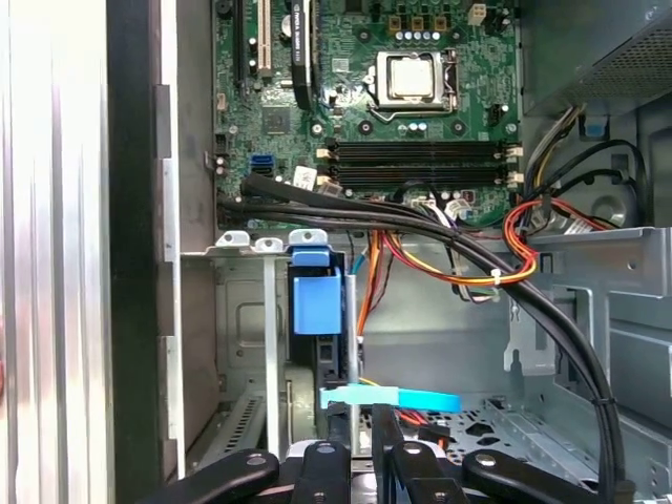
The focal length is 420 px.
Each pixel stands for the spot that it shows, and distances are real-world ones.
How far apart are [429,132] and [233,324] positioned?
22.2cm

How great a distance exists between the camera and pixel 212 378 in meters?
0.308

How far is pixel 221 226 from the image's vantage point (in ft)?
1.059

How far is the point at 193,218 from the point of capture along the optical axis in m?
0.277

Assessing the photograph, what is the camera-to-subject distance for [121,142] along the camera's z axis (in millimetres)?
169

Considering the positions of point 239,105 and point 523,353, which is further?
point 239,105

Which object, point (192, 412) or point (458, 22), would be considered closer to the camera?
point (192, 412)

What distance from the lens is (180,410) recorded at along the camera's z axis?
177 millimetres

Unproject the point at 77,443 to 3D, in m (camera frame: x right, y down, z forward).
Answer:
(-0.214, 0.154, 0.339)

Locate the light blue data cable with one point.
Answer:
(391, 399)

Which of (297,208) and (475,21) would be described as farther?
(475,21)

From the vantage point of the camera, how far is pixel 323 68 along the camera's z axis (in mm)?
330

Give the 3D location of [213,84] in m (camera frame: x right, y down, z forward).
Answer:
(-0.097, -0.136, 0.326)

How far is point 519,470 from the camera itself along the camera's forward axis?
0.101m

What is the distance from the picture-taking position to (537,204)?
314 mm

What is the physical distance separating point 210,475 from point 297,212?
0.182 metres

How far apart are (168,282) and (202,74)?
0.628 feet

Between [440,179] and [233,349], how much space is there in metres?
0.214
